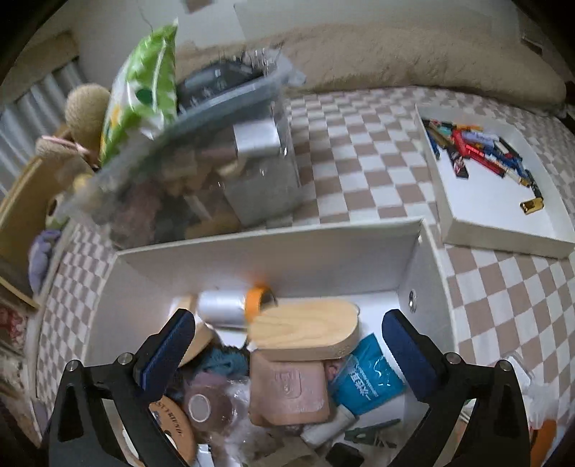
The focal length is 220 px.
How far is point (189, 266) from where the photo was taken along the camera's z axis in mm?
202

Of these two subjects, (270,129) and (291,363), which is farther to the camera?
(270,129)

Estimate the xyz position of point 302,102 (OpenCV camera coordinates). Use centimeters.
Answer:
(3.6, -40.5, 52.5)

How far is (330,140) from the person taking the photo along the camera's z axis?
0.39 m

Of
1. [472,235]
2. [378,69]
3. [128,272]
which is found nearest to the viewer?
[472,235]

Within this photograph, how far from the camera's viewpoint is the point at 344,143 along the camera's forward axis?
371 millimetres

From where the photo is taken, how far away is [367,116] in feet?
1.34

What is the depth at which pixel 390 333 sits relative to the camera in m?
0.10

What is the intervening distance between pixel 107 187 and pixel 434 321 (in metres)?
0.35

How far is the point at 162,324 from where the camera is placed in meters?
0.26

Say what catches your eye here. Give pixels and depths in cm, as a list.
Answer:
- brown rounded square block (289, 389): 14.9 cm
- oval wooden block (306, 332): 16.4 cm

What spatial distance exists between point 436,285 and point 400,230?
4.5 centimetres

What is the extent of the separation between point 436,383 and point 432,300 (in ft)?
0.25

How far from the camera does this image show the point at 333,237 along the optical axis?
0.490 feet

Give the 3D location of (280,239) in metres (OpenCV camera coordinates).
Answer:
(-0.007, -0.005, 0.156)

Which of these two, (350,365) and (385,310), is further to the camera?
(385,310)

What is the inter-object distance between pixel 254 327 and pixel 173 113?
210 mm

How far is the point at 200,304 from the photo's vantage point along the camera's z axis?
0.746 feet
